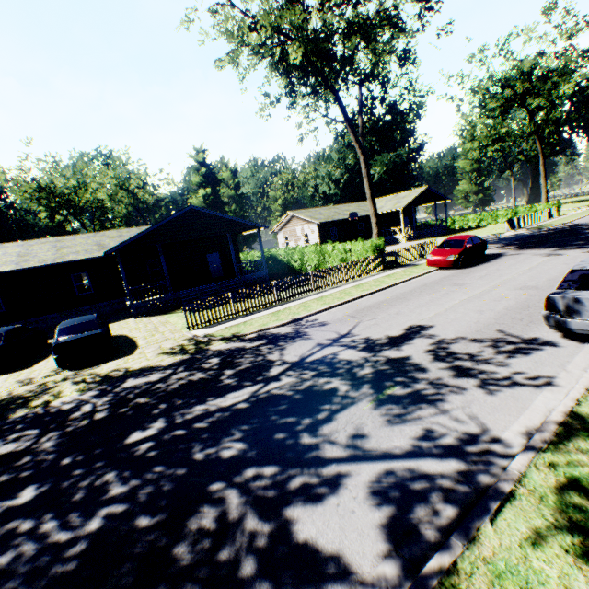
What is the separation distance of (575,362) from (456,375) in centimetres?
239

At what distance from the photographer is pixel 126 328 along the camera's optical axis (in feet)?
55.9

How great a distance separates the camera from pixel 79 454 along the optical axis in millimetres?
5945

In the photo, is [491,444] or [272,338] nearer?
[491,444]

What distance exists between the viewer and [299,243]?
4109cm

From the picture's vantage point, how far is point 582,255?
15023 mm

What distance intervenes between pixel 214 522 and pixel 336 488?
1704mm

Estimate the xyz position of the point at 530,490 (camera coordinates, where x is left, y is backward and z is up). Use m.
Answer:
(-2.82, -3.52, -2.35)

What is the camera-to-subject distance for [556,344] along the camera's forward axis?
6.93 metres

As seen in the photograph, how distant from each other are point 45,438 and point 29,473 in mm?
1306

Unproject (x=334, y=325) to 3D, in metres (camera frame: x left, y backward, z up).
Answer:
(-1.51, -11.08, -1.16)

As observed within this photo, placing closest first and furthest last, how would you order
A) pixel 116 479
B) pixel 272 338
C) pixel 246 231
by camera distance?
pixel 116 479 < pixel 272 338 < pixel 246 231

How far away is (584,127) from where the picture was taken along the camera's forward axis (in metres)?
78.0

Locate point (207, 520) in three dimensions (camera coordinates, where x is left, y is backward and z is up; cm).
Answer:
(118, -400, -307)

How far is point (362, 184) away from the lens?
183ft

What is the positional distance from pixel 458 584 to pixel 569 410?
3.50 m

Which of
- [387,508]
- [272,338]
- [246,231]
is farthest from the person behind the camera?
[246,231]

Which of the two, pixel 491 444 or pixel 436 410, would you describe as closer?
pixel 491 444

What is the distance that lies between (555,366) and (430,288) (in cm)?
804

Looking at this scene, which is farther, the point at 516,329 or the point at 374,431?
the point at 516,329

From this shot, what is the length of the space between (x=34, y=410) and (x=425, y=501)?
10011 mm

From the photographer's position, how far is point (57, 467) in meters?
5.64

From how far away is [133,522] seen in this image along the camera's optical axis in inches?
164
